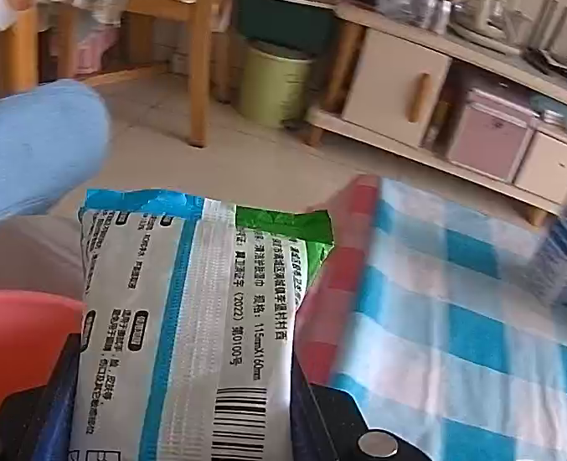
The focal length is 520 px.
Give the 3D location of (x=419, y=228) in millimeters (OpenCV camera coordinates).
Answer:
(128, -2, 473)

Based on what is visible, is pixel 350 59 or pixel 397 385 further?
pixel 350 59

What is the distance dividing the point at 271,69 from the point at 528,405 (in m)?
1.327

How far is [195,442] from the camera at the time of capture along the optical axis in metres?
0.090

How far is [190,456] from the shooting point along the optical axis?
0.088m

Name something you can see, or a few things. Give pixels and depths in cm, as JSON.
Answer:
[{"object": "counter", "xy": [475, 334], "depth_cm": 37.2}]

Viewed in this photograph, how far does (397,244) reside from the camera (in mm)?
442

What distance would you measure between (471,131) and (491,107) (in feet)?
0.287

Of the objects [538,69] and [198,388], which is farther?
[538,69]

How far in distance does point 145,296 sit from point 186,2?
1232 mm

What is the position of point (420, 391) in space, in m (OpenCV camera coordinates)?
(0.091, 0.102, 0.314)

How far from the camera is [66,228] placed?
33.1 centimetres

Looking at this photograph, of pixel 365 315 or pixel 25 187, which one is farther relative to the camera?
pixel 25 187

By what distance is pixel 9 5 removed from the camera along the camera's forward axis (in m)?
0.973

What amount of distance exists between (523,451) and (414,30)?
1212 millimetres

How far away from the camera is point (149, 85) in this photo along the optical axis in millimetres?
1677

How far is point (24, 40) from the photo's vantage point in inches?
41.91

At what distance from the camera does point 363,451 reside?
79mm
